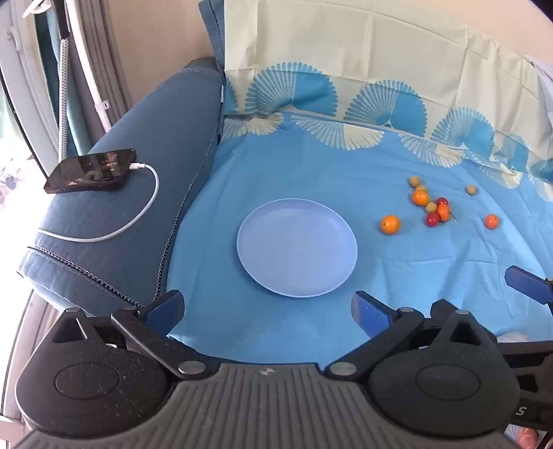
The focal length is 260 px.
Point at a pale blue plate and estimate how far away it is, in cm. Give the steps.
Position in the image: (296, 247)
Edge pixels: (237, 248), (357, 248)
Apparent span = 357 - 237 = 120 px
True span ≈ 19.3 cm
Distance = focal length × true span / apparent span = 260 × 19.3 / 120 = 41.8 cm
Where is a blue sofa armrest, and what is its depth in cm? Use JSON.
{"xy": [171, 130], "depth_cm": 42.0}
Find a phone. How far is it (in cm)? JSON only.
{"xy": [99, 170], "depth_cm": 29.5}
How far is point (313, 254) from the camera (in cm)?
41.1
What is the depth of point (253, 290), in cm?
37.0
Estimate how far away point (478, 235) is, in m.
0.44
